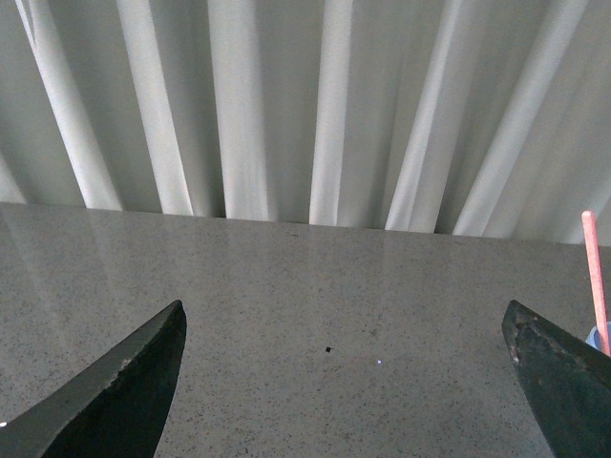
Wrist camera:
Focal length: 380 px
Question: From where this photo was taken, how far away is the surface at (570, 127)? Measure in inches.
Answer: about 21.7 in

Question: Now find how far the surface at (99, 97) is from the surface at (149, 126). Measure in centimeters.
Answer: about 9.7 cm

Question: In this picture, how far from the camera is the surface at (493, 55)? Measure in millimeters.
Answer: about 516 mm

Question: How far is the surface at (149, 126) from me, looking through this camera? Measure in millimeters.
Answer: about 600 mm

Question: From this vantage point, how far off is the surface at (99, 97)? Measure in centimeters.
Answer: about 60.7 cm

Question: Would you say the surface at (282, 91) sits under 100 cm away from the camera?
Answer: yep

